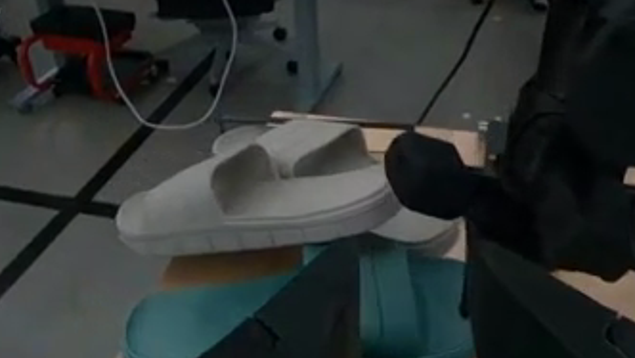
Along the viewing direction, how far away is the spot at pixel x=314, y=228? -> Close to 46 cm.
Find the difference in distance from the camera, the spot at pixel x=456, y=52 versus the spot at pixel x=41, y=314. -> Around 122 cm, I think.
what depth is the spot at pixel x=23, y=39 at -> I'd estimate 273 cm.
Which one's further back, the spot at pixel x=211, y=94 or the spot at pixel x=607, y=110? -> The spot at pixel x=211, y=94.
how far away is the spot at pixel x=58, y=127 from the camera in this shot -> Looks like 261 cm.
